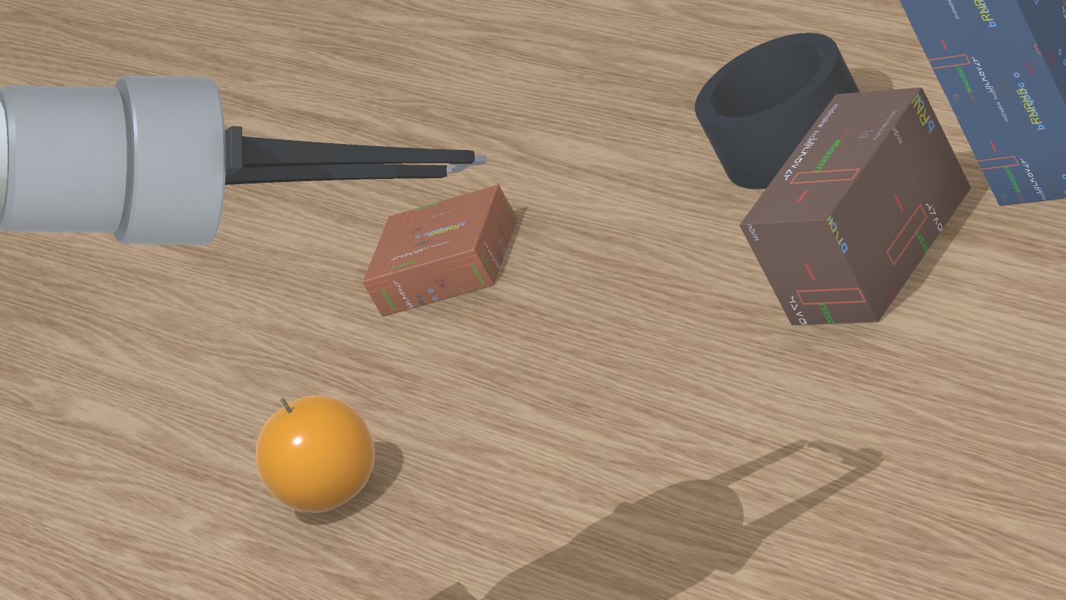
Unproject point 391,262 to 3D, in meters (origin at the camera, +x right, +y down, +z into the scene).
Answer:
(-0.090, -0.024, 2.721)

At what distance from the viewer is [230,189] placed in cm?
298.7

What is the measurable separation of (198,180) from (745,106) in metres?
0.641

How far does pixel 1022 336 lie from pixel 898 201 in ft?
0.455

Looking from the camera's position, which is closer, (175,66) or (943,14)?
(943,14)

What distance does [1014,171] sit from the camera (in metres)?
2.476

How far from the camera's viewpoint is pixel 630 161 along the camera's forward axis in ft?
9.029

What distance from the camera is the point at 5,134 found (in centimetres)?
211.9

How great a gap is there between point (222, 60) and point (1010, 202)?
854mm

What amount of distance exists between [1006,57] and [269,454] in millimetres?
493

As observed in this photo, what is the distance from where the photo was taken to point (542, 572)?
2.402 m

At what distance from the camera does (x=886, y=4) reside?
2.768 meters

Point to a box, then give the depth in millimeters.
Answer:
[856, 207], 2442 millimeters

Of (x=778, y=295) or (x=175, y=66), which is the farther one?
(x=175, y=66)

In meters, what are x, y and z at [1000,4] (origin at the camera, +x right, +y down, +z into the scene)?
(0.262, -0.165, 2.400)

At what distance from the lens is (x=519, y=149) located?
2836 millimetres

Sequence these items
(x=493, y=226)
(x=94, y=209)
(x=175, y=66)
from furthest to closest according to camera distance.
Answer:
(x=175, y=66) → (x=493, y=226) → (x=94, y=209)

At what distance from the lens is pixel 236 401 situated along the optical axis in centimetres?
272.9
